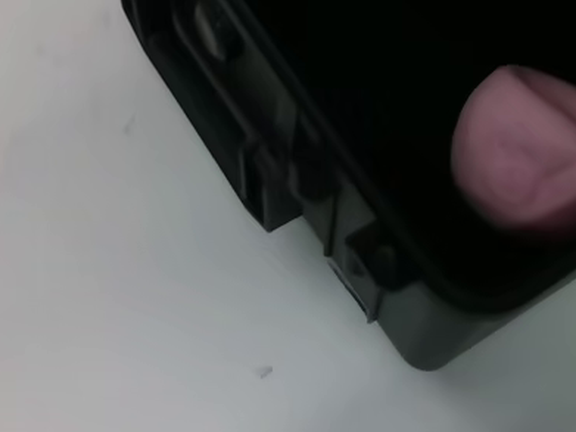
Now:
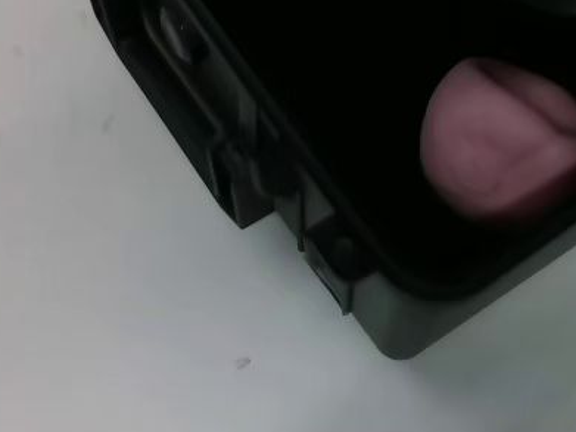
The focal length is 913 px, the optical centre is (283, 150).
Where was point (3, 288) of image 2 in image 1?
[21, 281]
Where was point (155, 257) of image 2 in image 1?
[175, 256]
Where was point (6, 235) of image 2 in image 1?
[25, 228]
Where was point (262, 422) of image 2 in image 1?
[279, 427]
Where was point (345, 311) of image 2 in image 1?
[370, 319]
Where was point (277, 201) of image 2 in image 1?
[306, 205]
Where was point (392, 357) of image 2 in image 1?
[417, 367]
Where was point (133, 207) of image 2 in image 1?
[154, 204]
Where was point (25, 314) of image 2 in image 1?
[42, 308]
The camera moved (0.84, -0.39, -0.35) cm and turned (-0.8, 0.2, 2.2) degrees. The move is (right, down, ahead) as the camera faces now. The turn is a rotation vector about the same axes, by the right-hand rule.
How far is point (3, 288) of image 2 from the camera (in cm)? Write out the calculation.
Same point in image 1: (21, 281)
Lens distortion: small
Corrected for the turn = (21, 281) rotated by (0.8, -0.2, -2.2) degrees = (23, 278)
Shift in x = 23 - 3 = 20 px
Pixels from centre = 23 - 283 = -260 px
Depth = (focal length * move right - pixels from centre * move ahead) / shift = (913 * 0.84 - (-260) * (-0.35)) / 20 = (766.92 - 91) / 20 = 675.92 / 20 = 33.8 cm
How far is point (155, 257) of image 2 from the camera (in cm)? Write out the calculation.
Same point in image 1: (175, 256)
Lens distortion: small
Corrected for the turn = (175, 256) rotated by (0.8, -0.2, -2.2) degrees = (176, 247)
Shift in x = 176 - 155 = 21 px
Pixels from centre = 176 - 283 = -107 px
Depth = (focal length * move right - pixels from centre * move ahead) / shift = (913 * 0.84 - (-107) * (-0.35)) / 21 = (766.92 - 37.45) / 21 = 729.47 / 21 = 34.7 cm
